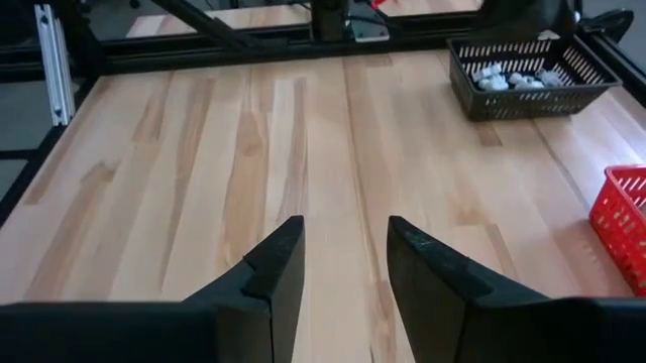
Depth check: which is nearer the camera, the surface at (172,57) or the surface at (508,221)?
Answer: surface at (508,221)
Given the surface at (166,135) and the surface at (328,216), return the one farther from the camera.
Answer: surface at (166,135)
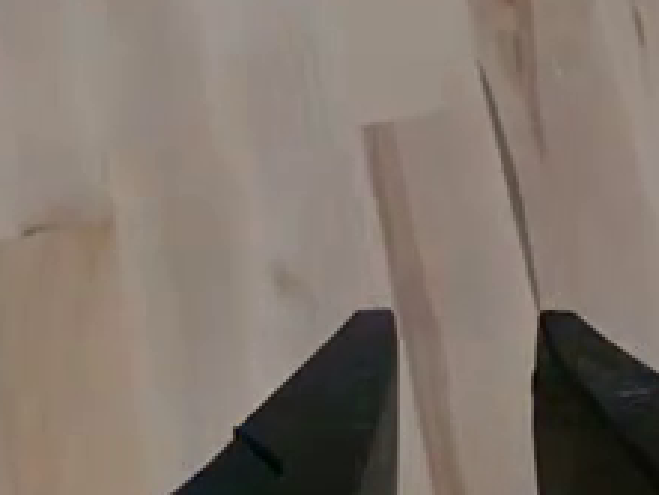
Given the surface at (219,493) and the surface at (657,150), return the one farther from the camera.
Answer: surface at (657,150)
